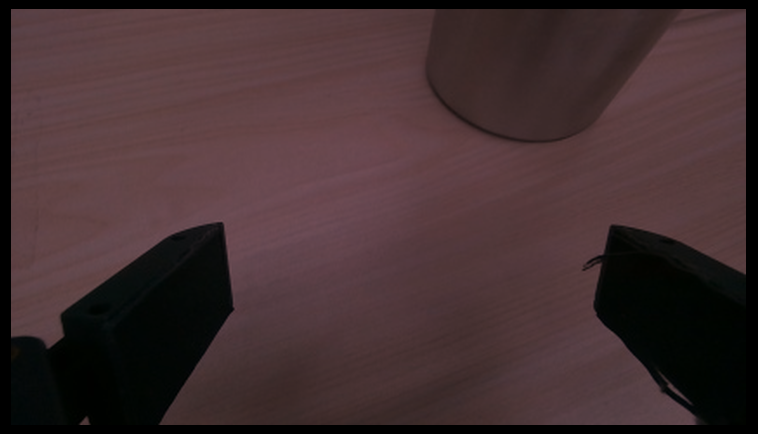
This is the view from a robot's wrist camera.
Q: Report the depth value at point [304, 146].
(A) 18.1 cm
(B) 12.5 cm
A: (A) 18.1 cm
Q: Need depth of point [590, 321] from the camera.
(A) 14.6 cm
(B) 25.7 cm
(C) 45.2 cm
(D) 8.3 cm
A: (A) 14.6 cm
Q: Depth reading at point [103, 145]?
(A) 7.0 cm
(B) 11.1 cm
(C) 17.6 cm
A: (C) 17.6 cm
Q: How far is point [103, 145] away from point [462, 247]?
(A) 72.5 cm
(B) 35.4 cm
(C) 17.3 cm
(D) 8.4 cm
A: (C) 17.3 cm
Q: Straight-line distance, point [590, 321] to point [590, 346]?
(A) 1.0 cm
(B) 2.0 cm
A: (A) 1.0 cm
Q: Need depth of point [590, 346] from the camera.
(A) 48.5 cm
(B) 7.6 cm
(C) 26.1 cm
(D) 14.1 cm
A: (D) 14.1 cm
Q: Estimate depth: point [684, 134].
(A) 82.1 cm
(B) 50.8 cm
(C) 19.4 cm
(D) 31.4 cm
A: (C) 19.4 cm
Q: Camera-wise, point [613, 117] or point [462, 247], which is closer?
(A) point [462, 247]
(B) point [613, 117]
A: (A) point [462, 247]
